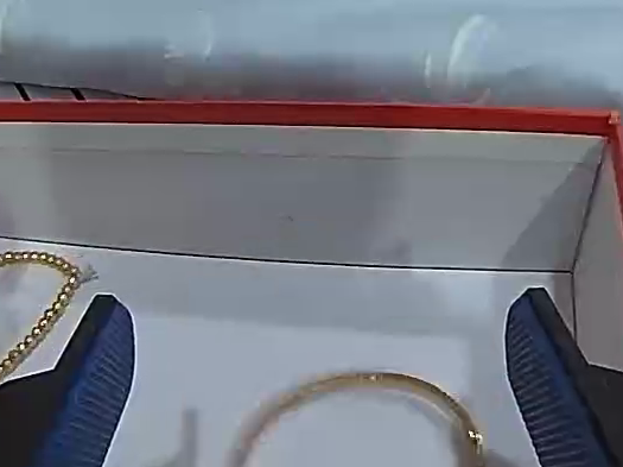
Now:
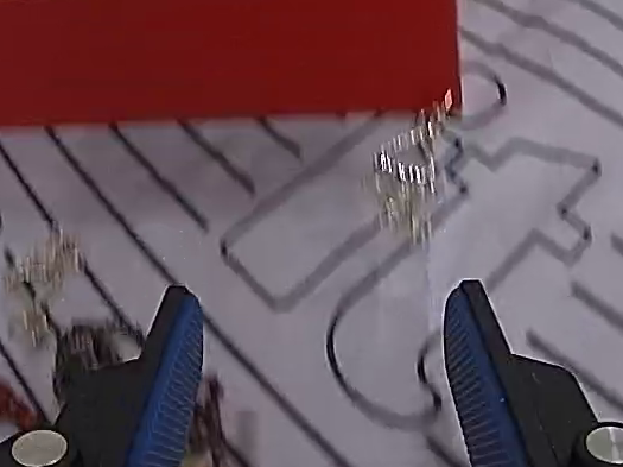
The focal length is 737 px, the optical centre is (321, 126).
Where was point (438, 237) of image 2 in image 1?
out of view
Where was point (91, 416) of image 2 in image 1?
on the gripper
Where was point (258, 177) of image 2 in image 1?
out of view
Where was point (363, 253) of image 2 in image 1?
out of view
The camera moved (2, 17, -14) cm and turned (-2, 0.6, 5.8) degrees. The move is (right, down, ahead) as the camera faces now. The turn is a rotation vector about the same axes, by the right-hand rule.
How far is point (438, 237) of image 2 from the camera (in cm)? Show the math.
Same point in image 1: out of view, so can't triangulate
Depth ≈ 20.4 cm
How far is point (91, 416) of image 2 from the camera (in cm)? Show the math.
Same point in image 1: it moves with the camera, so can't triangulate
Depth ≈ 8.6 cm
